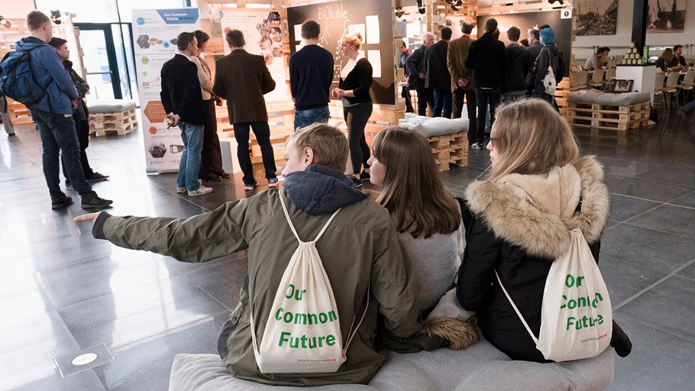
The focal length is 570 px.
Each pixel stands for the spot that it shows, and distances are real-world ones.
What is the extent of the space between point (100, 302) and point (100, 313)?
17 centimetres

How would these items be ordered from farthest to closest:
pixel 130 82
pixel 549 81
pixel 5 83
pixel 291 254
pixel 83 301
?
pixel 130 82, pixel 549 81, pixel 5 83, pixel 83 301, pixel 291 254

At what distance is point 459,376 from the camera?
1.94m

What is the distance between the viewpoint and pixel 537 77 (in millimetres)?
8656

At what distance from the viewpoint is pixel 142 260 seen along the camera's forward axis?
4371mm

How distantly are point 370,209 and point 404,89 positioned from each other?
975 centimetres

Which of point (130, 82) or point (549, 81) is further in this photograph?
point (130, 82)

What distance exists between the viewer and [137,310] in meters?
3.53

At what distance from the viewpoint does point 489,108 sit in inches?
334

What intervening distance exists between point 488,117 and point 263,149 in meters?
4.83

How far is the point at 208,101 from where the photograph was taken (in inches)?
255

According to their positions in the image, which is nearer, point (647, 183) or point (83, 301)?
point (83, 301)

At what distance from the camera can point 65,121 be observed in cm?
545

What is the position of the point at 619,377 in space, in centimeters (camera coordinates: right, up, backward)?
(125, -84, -261)

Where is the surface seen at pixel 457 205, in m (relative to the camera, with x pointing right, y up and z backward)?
(0.44, -0.04, -2.27)

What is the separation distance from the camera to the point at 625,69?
10508 millimetres

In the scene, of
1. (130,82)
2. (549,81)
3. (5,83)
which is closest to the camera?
(5,83)

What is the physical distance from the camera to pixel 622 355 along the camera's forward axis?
6.84 feet

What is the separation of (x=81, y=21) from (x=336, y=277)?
16.8 m

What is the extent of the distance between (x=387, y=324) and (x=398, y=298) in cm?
17

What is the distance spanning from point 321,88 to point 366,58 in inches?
33.0

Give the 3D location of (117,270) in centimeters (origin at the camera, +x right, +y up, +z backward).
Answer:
(-169, -55, -419)

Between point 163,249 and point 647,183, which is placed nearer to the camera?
point 163,249
